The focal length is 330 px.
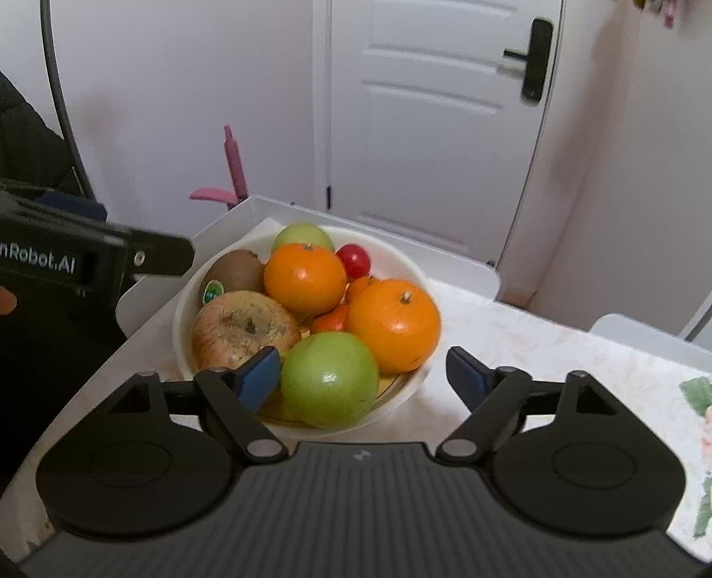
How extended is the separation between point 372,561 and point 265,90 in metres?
1.099

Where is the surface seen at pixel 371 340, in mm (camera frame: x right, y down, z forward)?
(6, 37, 188)

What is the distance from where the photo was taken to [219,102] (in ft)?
2.446

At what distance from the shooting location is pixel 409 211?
1285 mm

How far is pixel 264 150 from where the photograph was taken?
100.5 centimetres

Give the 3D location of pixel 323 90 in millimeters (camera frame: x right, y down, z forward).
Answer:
(-142, -692, 1086)

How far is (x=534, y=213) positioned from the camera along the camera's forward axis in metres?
1.047

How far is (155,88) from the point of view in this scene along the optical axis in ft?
1.798

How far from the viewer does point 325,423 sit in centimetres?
15.5

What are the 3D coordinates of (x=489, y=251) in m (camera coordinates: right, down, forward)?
(0.502, -0.098, 1.234)

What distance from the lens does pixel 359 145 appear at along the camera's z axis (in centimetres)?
118.8

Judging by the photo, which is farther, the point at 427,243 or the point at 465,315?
the point at 427,243

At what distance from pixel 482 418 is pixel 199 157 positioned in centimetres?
90.2

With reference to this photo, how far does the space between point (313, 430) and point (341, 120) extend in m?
1.191

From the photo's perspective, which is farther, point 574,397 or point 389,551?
point 574,397

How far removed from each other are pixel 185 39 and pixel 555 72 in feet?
3.304

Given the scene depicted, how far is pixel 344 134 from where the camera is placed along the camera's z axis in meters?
1.180

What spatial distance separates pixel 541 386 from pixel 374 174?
1233 mm

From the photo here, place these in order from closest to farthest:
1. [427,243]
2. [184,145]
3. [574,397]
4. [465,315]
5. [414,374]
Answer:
1. [574,397]
2. [414,374]
3. [465,315]
4. [184,145]
5. [427,243]

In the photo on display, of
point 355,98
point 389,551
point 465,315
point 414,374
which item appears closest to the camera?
point 389,551

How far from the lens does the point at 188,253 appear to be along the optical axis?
13.7 cm

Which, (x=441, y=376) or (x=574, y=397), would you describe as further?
(x=441, y=376)

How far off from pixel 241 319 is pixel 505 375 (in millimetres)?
143
